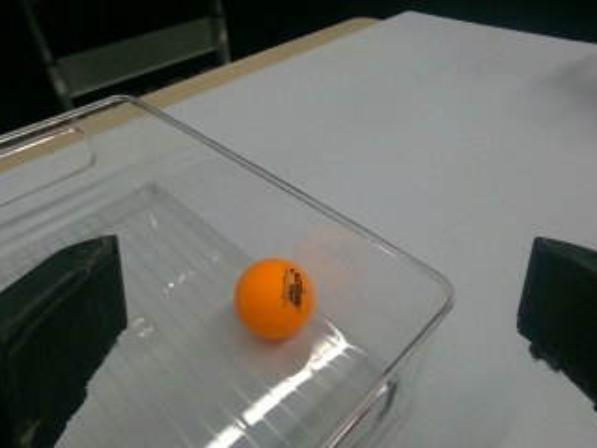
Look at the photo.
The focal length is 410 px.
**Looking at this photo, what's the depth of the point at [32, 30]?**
138.9 cm

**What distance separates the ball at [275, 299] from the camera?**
19.3 cm

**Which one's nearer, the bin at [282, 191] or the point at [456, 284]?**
The bin at [282, 191]

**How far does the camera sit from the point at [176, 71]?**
208.4 cm

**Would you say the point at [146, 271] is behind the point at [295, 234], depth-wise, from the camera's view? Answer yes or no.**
Yes

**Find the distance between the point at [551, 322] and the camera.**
8.3 cm

